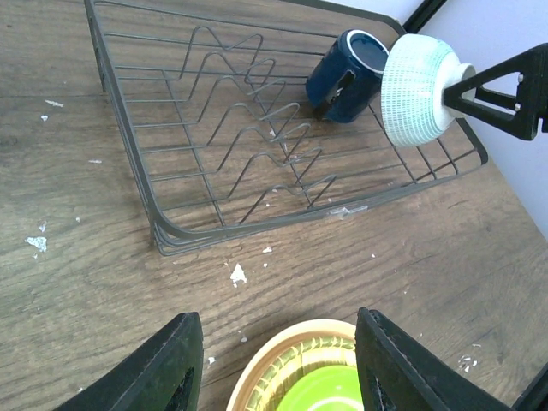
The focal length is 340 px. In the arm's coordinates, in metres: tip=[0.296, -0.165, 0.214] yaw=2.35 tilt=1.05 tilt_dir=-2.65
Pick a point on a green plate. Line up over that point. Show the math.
Green plate: at (330, 389)
Going straight down, the gripper lands at: (161, 380)
Gap right in the picture ≈ 0.126 m
Gap up in the picture ≈ -0.003 m
Picture right, in the arm's axes = (cos(yaw), sin(yaw)) = (cos(2.35), sin(2.35)) = (-0.703, 0.711)
Picture up, in the arm's axes = (-sin(yaw), cos(yaw)) = (-0.711, -0.703)
Move = gap right × picture right + gap up × picture up = 0.126 × (-0.703, 0.711) + (-0.003) × (-0.711, -0.703) = (-0.086, 0.092) m
New position = tip + move = (0.296, -0.165) + (-0.086, 0.092) = (0.210, -0.073) m
Length of the move = √((-0.086)² + 0.092²) = 0.126 m
Lined up before moving (within 0.02 m)? 0.126 ≥ 0.02, so no
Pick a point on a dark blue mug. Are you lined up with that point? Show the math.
Dark blue mug: at (343, 83)
Going straight down, the gripper lands at: (161, 380)
Gap right in the picture ≈ 0.145 m
Gap up in the picture ≈ 0.321 m
Picture right, in the arm's axes = (cos(yaw), sin(yaw)) = (cos(2.35), sin(2.35)) = (-0.703, 0.711)
Picture up, in the arm's axes = (-sin(yaw), cos(yaw)) = (-0.711, -0.703)
Move = gap right × picture right + gap up × picture up = 0.145 × (-0.703, 0.711) + 0.321 × (-0.711, -0.703) = (-0.330, -0.123) m
New position = tip + move = (0.296, -0.165) + (-0.330, -0.123) = (-0.034, -0.288) m
Length of the move = √((-0.330)² + (-0.123)²) = 0.352 m
Lined up (within 0.02 m)? 0.352 ≥ 0.02, so no
